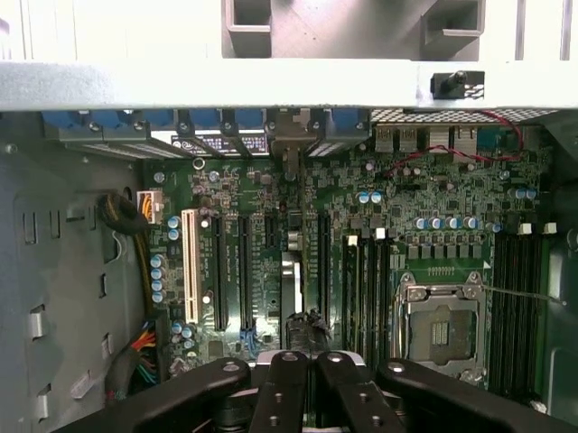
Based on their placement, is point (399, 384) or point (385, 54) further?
point (385, 54)

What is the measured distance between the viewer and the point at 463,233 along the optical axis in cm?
28.5

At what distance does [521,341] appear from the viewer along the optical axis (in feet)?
0.96

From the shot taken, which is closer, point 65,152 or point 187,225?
point 65,152

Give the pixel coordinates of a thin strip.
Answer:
[291,289]

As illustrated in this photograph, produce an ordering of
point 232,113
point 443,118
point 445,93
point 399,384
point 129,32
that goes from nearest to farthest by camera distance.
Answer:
point 399,384 < point 445,93 < point 232,113 < point 443,118 < point 129,32

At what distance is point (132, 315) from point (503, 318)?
29.4 centimetres

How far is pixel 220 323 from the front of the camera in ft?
0.93

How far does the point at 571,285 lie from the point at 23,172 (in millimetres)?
366

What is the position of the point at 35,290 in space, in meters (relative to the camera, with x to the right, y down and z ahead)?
(-0.115, 0.031, 0.159)

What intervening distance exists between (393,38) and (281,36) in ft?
0.30

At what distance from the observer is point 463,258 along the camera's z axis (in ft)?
0.94

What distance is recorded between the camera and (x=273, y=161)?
27.6cm

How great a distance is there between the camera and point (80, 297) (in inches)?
7.71

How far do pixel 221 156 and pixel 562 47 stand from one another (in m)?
0.30

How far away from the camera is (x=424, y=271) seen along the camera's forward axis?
0.941ft

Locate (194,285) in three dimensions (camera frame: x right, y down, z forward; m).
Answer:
(-0.071, 0.049, 0.269)

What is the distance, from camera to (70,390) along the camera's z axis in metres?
0.18
